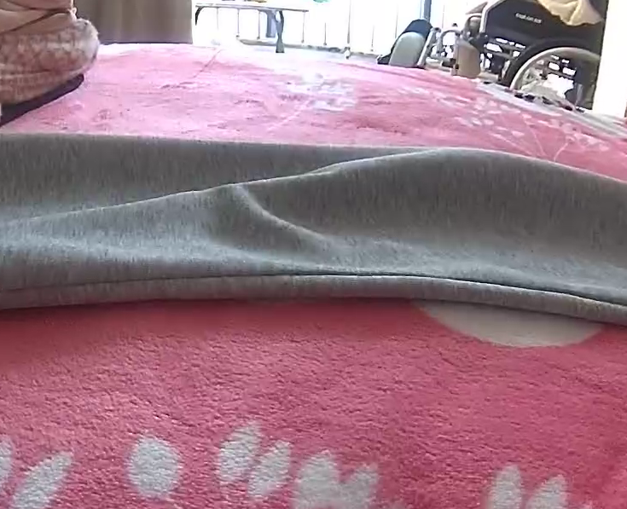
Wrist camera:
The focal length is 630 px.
Which one is closer up, the wheelchair at (542,31) or the spot at (15,370)? -> That's the spot at (15,370).
Depth-wise, which is further back, the spot at (449,269) or the spot at (571,141)? -> The spot at (571,141) is the more distant one.
How much farther from the viewer is the spot at (422,282) than the spot at (548,482)? -> Roughly 7.8 cm farther from the camera.
